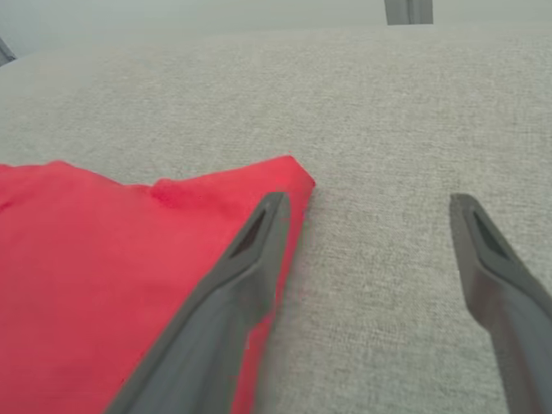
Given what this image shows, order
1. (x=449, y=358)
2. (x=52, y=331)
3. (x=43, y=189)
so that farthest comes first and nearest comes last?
1. (x=43, y=189)
2. (x=52, y=331)
3. (x=449, y=358)

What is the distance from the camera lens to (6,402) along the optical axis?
0.532ft

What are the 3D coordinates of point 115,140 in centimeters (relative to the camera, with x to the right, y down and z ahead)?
(-11.2, -4.8, 30.9)

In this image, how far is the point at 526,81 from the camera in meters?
0.220

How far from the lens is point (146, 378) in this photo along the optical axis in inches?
2.64

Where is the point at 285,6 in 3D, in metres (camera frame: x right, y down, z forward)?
(0.014, -0.348, 0.681)

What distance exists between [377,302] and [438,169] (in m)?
0.077

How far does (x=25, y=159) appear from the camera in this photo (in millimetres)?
329

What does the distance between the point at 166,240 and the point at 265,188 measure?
4.6cm

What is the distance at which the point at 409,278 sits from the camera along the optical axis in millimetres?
161

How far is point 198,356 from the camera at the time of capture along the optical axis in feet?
0.231

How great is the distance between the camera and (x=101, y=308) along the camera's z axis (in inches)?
6.61

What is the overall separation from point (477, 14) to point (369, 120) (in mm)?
469

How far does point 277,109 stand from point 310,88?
31 millimetres

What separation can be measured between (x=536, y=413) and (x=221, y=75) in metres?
0.325

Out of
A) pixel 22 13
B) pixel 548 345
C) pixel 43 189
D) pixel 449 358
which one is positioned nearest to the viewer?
pixel 548 345

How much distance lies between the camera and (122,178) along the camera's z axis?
27.2 cm

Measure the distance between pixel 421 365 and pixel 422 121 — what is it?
0.447ft

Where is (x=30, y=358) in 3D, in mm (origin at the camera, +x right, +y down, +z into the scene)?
(-88, 55, 169)

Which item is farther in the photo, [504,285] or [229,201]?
[229,201]

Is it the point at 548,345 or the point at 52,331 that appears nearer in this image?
the point at 548,345

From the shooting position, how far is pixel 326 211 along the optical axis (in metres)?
0.198

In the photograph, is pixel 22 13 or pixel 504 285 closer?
pixel 504 285
